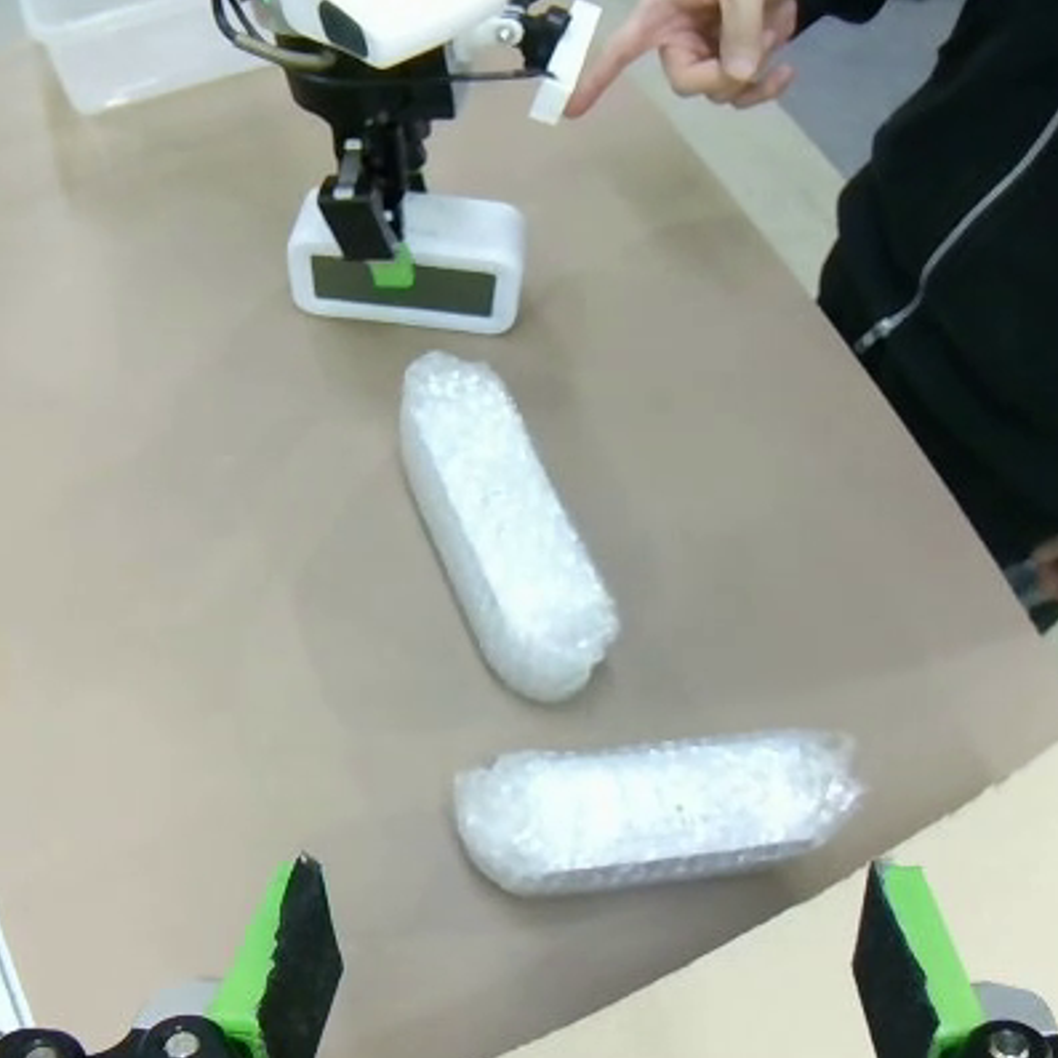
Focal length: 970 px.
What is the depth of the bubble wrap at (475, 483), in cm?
47.7
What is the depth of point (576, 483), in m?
0.542
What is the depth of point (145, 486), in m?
0.511
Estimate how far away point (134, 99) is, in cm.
63.2
